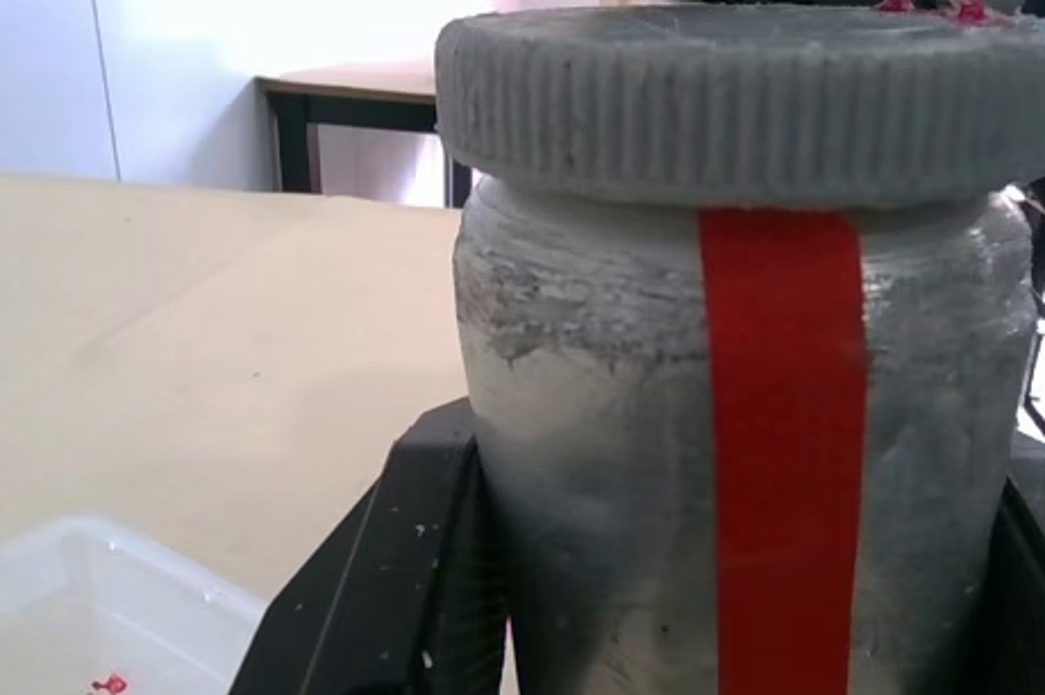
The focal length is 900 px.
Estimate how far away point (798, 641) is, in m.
0.066
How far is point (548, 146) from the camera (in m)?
0.060
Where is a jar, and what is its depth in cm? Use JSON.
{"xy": [596, 655], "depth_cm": 7.1}
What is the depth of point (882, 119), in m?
0.057
